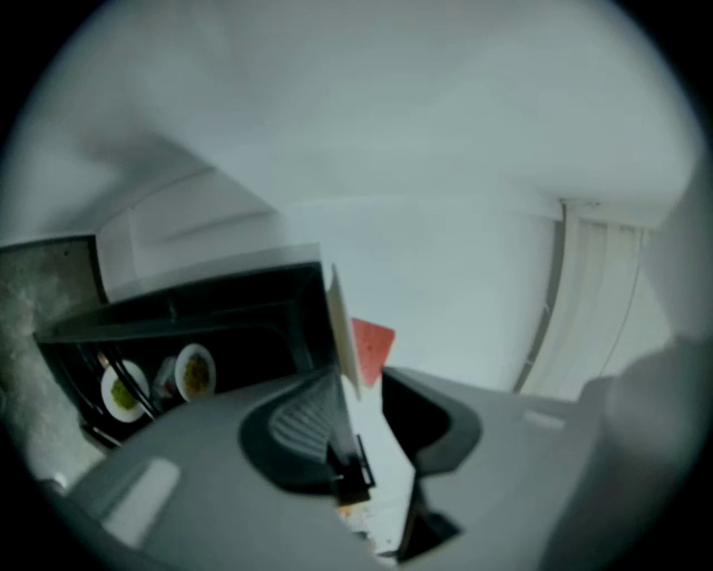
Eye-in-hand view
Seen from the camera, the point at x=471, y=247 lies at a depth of 59.4 cm.
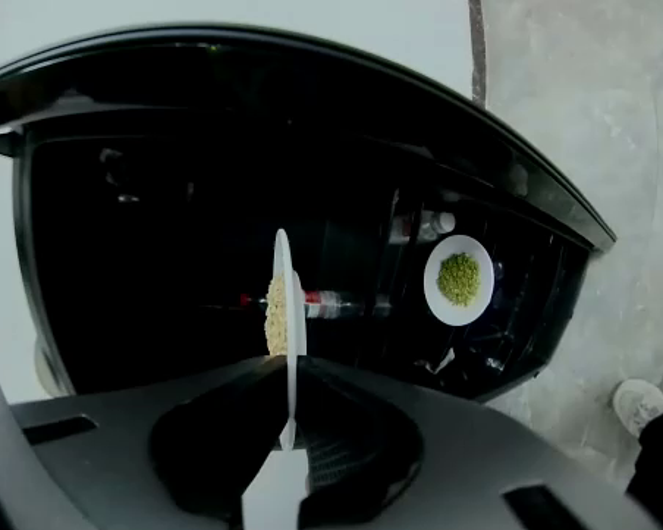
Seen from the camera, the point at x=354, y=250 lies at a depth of 52.0 cm.
